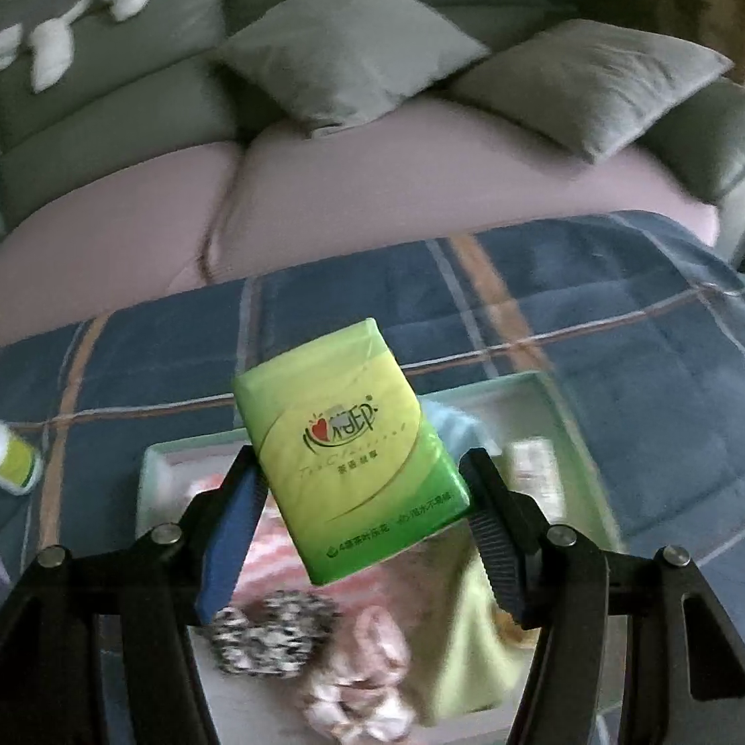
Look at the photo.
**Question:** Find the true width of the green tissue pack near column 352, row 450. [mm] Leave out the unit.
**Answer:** 44

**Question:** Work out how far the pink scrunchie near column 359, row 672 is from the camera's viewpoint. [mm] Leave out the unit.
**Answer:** 167

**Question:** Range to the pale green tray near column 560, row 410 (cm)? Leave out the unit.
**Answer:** 24.9

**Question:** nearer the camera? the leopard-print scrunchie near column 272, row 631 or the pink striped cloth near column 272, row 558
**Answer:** leopard-print scrunchie

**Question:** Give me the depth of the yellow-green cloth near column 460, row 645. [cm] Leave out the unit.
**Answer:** 17.3

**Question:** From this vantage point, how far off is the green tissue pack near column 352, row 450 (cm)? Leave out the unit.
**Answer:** 10.1

